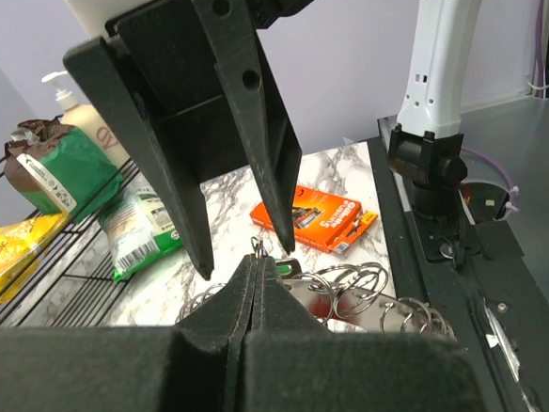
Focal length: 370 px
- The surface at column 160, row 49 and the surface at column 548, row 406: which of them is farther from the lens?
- It would be the surface at column 548, row 406.
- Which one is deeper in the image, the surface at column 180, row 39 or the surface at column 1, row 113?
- the surface at column 1, row 113
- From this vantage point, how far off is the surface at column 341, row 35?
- It's roughly 69.4 centimeters from the lens.
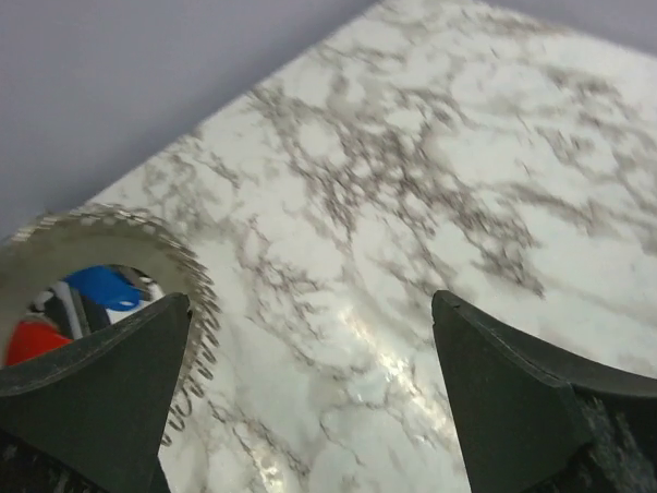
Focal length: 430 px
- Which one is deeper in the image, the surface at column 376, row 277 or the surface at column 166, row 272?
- the surface at column 376, row 277
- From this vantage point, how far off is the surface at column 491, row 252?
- It's roughly 42.7 centimeters from the lens.
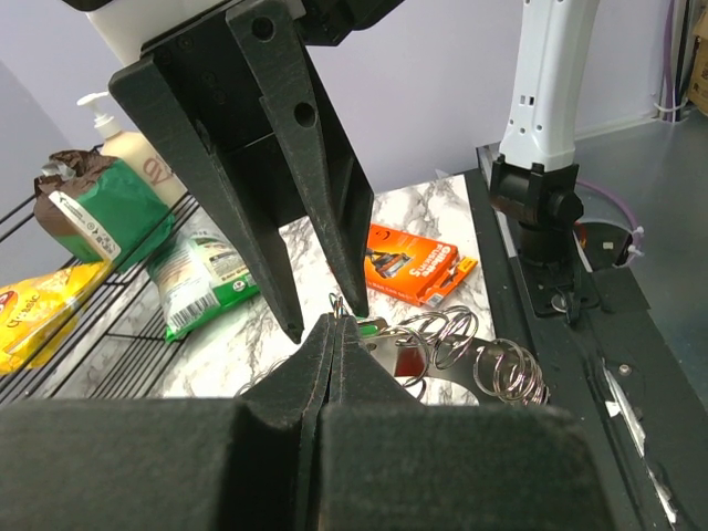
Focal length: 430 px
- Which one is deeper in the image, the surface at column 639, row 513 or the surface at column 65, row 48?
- the surface at column 65, row 48
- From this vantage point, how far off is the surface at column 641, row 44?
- It's roughly 64.0 centimeters from the lens.
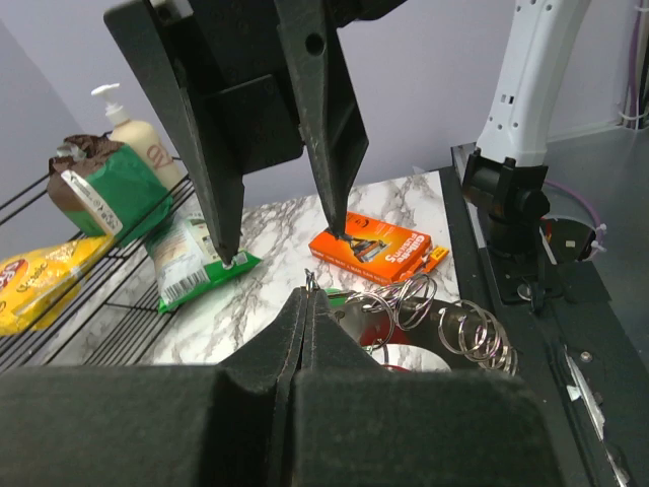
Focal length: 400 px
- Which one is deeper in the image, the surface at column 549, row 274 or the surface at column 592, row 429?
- the surface at column 549, row 274
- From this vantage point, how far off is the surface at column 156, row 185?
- It's roughly 63.0 centimeters from the lens.
